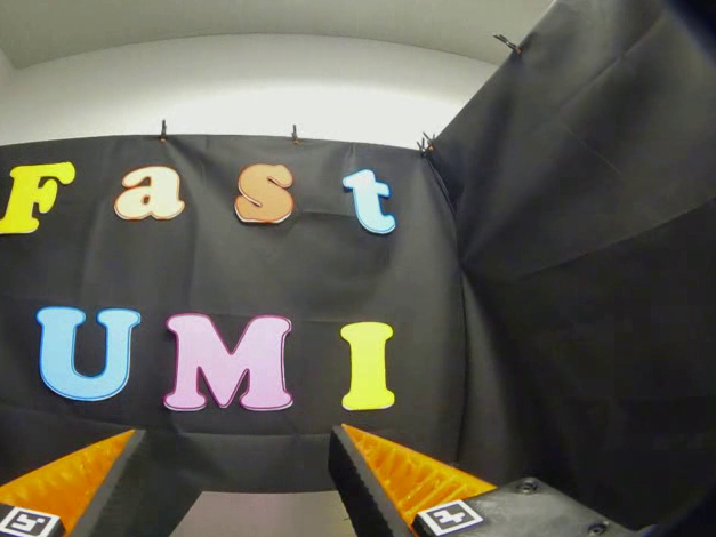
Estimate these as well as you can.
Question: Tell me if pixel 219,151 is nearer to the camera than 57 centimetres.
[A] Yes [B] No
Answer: B

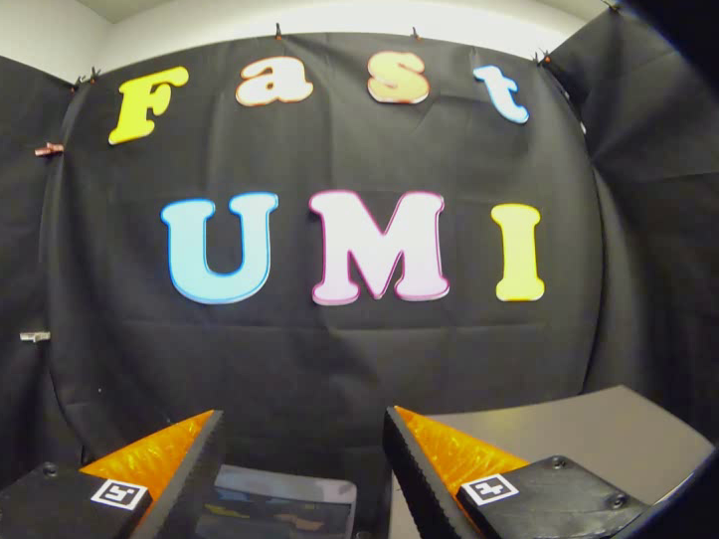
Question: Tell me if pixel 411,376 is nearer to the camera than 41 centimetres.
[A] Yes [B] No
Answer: B

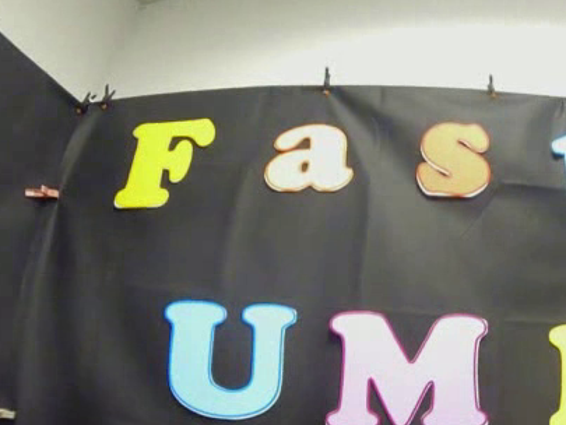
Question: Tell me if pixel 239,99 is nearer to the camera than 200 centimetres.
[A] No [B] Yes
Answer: B

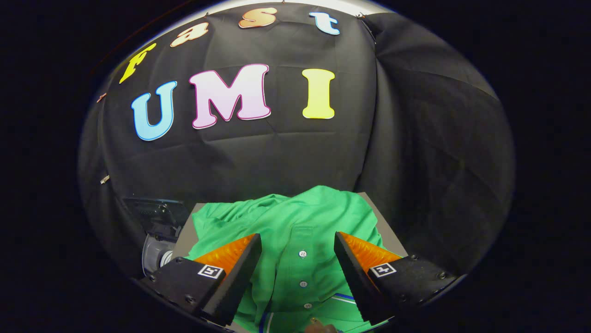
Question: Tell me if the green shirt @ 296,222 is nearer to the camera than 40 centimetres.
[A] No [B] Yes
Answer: B

